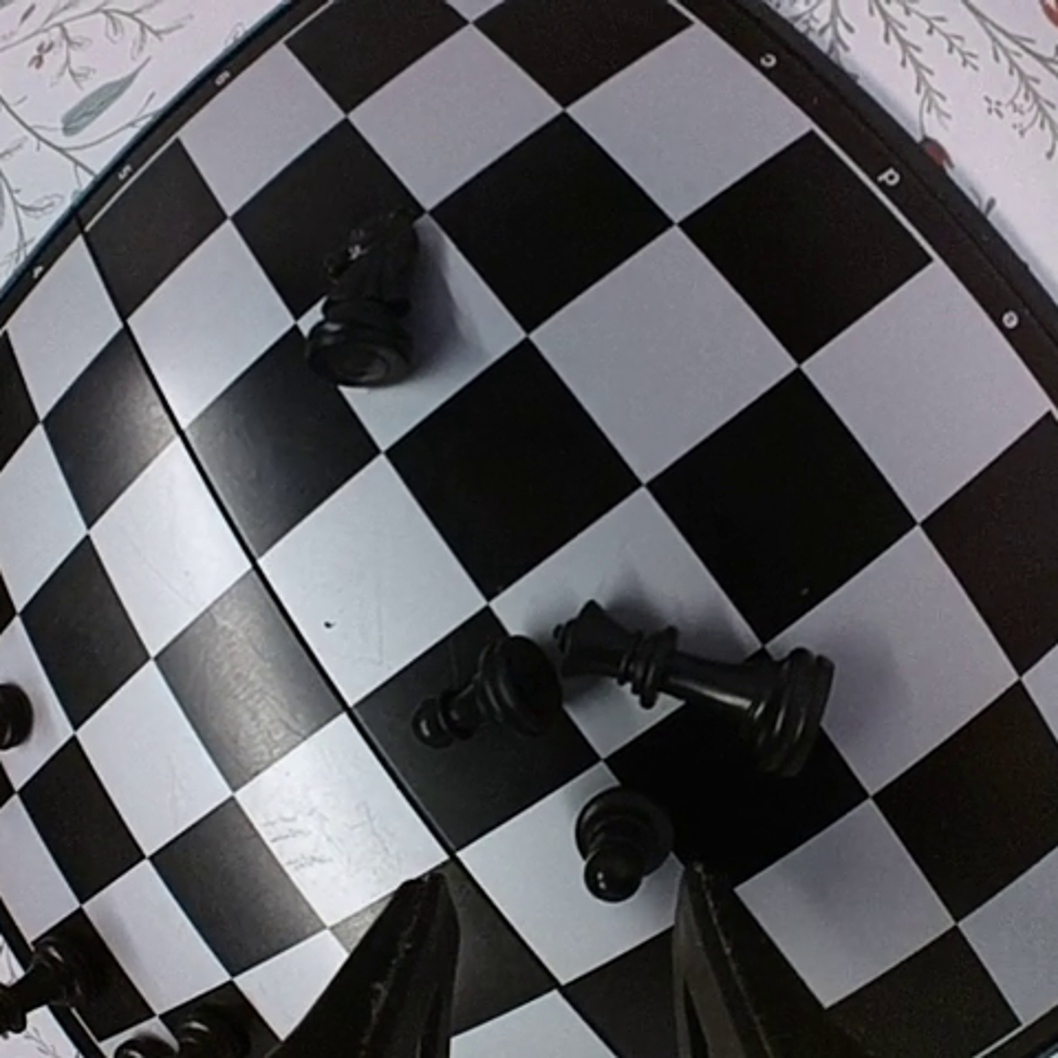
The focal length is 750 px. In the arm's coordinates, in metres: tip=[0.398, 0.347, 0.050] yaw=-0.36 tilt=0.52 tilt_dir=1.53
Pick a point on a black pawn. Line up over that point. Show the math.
Black pawn: at (514, 688)
Where the gripper would land: (580, 858)
Error right in the picture ~ -0.008 m
Error up in the picture ~ 0.030 m
Picture right, in the arm's axes = (cos(yaw), sin(yaw)) = (cos(-0.36), sin(-0.36)) = (0.936, -0.352)
Picture up, in the arm's axes = (-sin(yaw), cos(yaw)) = (0.352, 0.936)
Move = error right * picture right + error up * picture up = -0.008 * (0.936, -0.352) + 0.030 * (0.352, 0.936) = (0.003, 0.031) m
Target = tip + move = (0.398, 0.347) + (0.003, 0.031) = (0.401, 0.378) m
Length of the move = sqrt(0.003**2 + 0.031**2) = 0.031 m
Lined up before the move (within 0.02 m)? 0.031 >= 0.02, so no
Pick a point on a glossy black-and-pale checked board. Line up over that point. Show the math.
Glossy black-and-pale checked board: at (730, 395)
Where the gripper would land: (580, 858)
Error right in the picture ~ 0.025 m
Error up in the picture ~ 0.073 m
Picture right, in the arm's axes = (cos(yaw), sin(yaw)) = (cos(-0.36), sin(-0.36)) = (0.936, -0.352)
Picture up, in the arm's axes = (-sin(yaw), cos(yaw)) = (0.352, 0.936)
Move = error right * picture right + error up * picture up = 0.025 * (0.936, -0.352) + 0.073 * (0.352, 0.936) = (0.049, 0.060) m
Target = tip + move = (0.398, 0.347) + (0.049, 0.060) = (0.447, 0.407) m
Length of the move = sqrt(0.049**2 + 0.060**2) = 0.077 m
Lined up before the move (within 0.02 m)? 0.077 >= 0.02, so no
